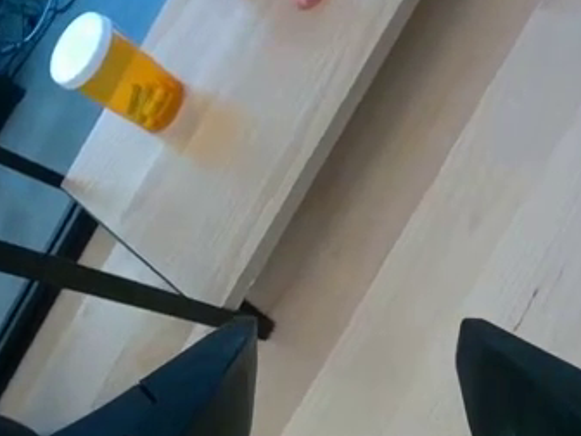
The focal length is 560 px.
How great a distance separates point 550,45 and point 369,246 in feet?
0.439

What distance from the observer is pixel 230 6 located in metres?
0.365

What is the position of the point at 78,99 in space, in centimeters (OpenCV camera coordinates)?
(-83.1, -46.2, 225.1)

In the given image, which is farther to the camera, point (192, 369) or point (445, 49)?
point (445, 49)

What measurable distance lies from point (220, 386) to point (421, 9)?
1.006 feet

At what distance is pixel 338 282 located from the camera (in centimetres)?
30.1

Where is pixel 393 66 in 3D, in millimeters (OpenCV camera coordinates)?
(60, -88, 330)

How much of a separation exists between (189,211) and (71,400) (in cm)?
18.3

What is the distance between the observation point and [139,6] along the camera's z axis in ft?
7.335

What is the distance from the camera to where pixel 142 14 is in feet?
7.211

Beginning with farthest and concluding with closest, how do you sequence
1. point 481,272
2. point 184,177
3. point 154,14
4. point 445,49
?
point 154,14, point 184,177, point 445,49, point 481,272

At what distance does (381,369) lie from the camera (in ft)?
0.884

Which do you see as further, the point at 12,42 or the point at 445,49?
the point at 12,42

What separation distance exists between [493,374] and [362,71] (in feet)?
0.728

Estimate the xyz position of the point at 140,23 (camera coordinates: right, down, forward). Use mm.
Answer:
(-564, -732, 2176)

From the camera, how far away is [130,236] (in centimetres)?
34.6

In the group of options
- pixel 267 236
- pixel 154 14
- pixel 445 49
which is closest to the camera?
pixel 267 236

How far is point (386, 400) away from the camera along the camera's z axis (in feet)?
0.860

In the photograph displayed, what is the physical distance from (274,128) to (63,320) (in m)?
0.248

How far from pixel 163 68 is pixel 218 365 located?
335 mm

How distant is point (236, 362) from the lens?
0.275ft

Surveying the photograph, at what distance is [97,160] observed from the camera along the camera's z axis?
1.295ft

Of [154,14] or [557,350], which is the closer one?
[557,350]
